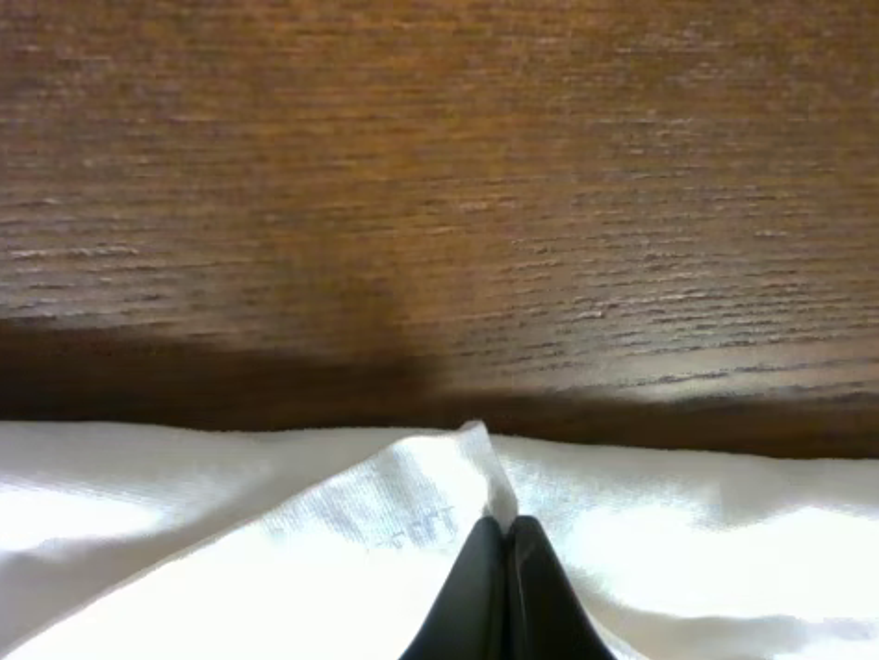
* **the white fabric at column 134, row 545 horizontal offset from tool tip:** 0.063 m to the left
